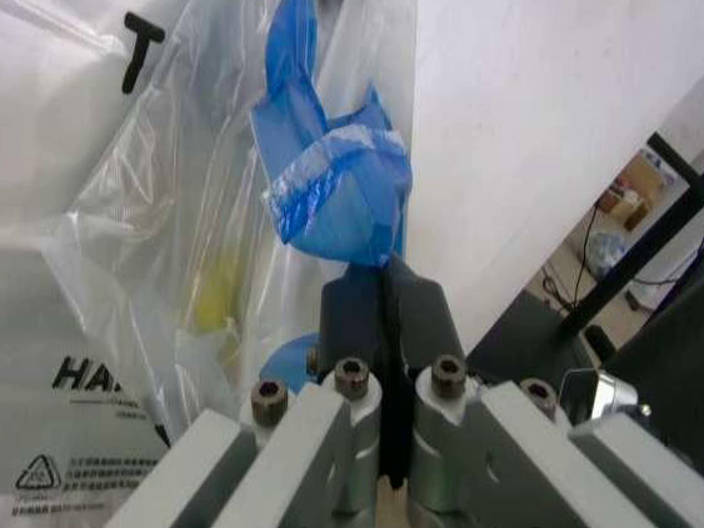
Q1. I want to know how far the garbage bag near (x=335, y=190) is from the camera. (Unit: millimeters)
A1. Roughly 122 mm from the viewpoint.

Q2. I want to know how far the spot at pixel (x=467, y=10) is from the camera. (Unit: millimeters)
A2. Roughly 337 mm from the viewpoint.

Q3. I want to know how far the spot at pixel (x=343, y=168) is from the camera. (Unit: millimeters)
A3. Roughly 122 mm from the viewpoint.

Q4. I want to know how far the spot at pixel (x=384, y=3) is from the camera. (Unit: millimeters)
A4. Roughly 265 mm from the viewpoint.

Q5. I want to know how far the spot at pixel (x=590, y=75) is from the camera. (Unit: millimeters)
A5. Roughly 439 mm from the viewpoint.

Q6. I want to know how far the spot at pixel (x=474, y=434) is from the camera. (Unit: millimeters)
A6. Roughly 79 mm from the viewpoint.

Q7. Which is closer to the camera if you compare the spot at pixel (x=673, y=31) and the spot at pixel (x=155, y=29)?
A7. The spot at pixel (x=155, y=29) is in front.

